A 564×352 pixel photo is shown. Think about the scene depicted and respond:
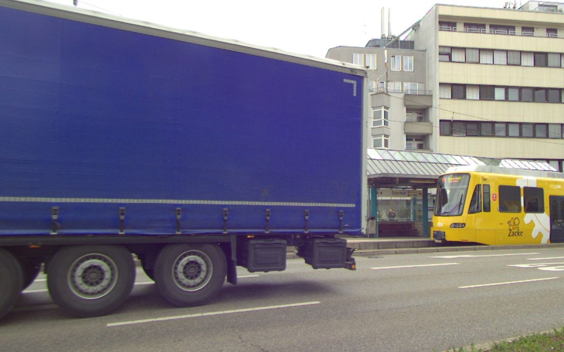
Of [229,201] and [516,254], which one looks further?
[516,254]

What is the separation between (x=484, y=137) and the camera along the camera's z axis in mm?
43566

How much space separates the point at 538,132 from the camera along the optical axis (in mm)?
48786

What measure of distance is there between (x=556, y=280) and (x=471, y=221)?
971 centimetres

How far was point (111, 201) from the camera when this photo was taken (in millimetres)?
5869

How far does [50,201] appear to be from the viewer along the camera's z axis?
564 cm

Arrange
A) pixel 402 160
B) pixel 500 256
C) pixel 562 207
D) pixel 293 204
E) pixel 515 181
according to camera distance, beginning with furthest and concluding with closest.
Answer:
pixel 402 160 > pixel 562 207 > pixel 515 181 > pixel 500 256 > pixel 293 204

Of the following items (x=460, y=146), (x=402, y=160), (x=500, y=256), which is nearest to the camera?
(x=500, y=256)

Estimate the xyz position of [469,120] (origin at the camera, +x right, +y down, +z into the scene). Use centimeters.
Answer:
(2042, -577, 4406)

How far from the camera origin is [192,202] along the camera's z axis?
6310 mm

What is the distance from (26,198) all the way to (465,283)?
7.25m

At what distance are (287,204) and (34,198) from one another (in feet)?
11.4

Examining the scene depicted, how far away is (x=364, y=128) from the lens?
7.56 metres

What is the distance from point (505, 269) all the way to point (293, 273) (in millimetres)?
5021

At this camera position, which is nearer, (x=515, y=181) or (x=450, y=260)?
(x=450, y=260)

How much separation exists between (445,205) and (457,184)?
42.4 inches

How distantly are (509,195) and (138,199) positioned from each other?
67.6 feet

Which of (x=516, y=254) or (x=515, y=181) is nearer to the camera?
(x=516, y=254)

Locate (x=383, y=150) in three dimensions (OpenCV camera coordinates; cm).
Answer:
(192, -46, 776)

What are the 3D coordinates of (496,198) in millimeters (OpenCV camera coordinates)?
(9595, 947, 17921)

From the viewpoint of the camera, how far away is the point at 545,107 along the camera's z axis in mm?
44261

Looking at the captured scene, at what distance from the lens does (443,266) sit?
10.5 metres

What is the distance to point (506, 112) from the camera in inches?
1730
